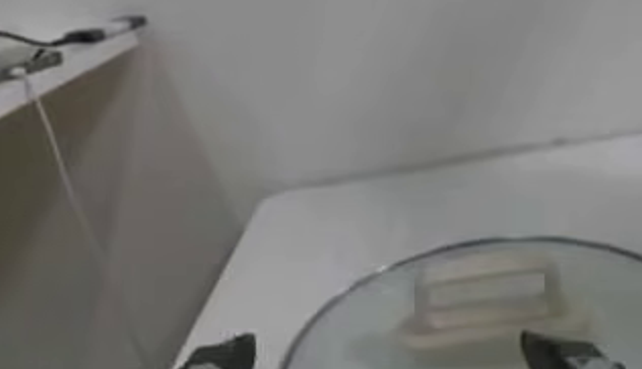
[request] How far is the surface at (328, 74) beyond the surface at (614, 351) as seen from the camera in centimetres? Digits only.
[reply] 33.0
[request] Between the surface at (395, 357) and the surface at (480, 27), what's closest to the camera?
[reply] surface at (395, 357)
[request] How much distance separates the camera from the surface at (250, 33) in centimetres? Digits only.
[reply] 72.4
[request] Depth to the surface at (179, 134), please. In centimetres, please. Digits only.
[reply] 78.3
[request] Say how far the surface at (395, 357) is from the surface at (250, 33). In centimetres, please. Digits only.
[reply] 41.6
[request] Work out how far the surface at (70, 276) is from the camera's viewpoint. In centimetres, please. Digits only.
[reply] 87.9
